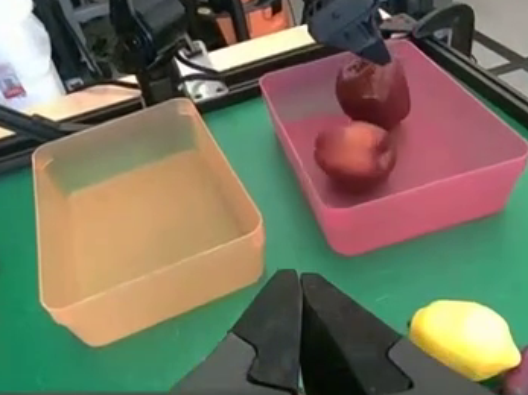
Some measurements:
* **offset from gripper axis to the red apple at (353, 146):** Right 3 inches / down 2 inches.
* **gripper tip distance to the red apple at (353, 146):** 14 inches.
